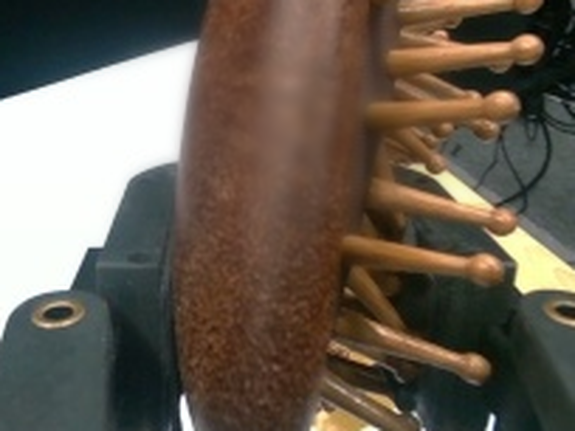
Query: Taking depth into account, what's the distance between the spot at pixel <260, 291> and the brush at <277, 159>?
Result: roughly 1.3 centimetres
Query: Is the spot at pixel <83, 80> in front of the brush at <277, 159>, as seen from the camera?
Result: nope
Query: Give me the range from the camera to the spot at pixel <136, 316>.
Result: roughly 7.1 centimetres
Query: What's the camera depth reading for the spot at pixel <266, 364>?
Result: roughly 6.0 centimetres
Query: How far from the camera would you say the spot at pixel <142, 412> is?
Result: roughly 7.4 centimetres
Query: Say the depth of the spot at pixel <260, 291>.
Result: roughly 5.9 centimetres
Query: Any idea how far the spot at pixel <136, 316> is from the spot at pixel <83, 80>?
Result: roughly 58.0 centimetres
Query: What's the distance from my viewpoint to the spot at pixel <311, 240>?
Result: roughly 5.9 centimetres
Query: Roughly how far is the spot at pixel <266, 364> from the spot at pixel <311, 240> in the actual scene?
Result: roughly 1.3 centimetres
